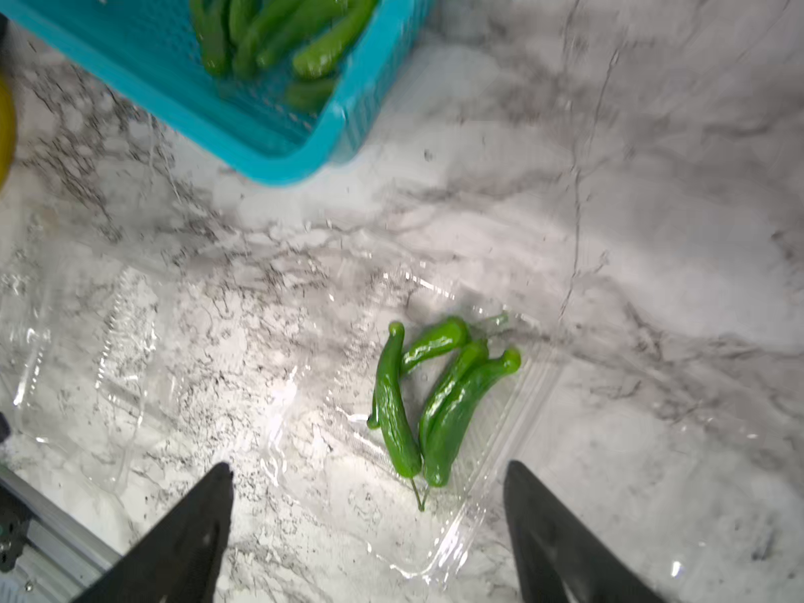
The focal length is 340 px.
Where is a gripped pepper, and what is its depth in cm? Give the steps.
Location: (446, 335)
Opposite edges: (402, 358), (466, 325)
Apparent size = sqrt((466 - 402)**2 + (358 - 325)**2) = 72 px
Real size ~ 5.0 cm
Depth = focal length * real size / apparent size = 340 * 5.0 / 72 = 23.6 cm
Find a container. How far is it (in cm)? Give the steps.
Location: (325, 457)
Opposite edges: (333, 526), (460, 278)
Apparent size = sqrt((460 - 333)**2 + (526 - 278)**2) = 279 px
Real size ~ 20.9 cm
Depth = focal length * real size / apparent size = 340 * 20.9 / 279 = 25.5 cm
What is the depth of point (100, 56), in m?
0.202
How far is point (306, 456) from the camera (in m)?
0.278
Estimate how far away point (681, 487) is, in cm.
21.3
